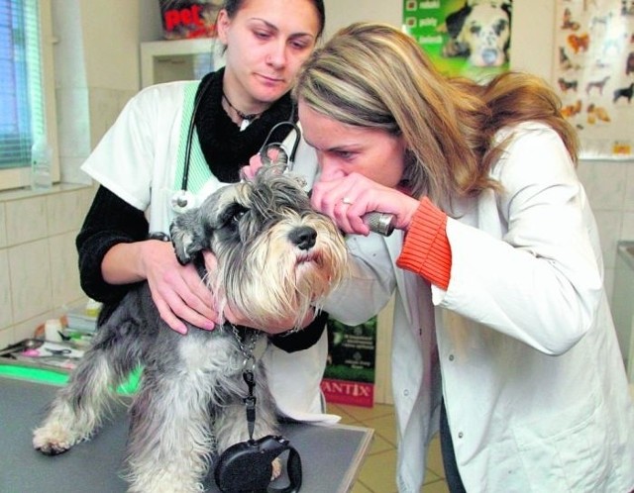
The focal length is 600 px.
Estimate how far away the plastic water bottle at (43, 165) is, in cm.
269.5
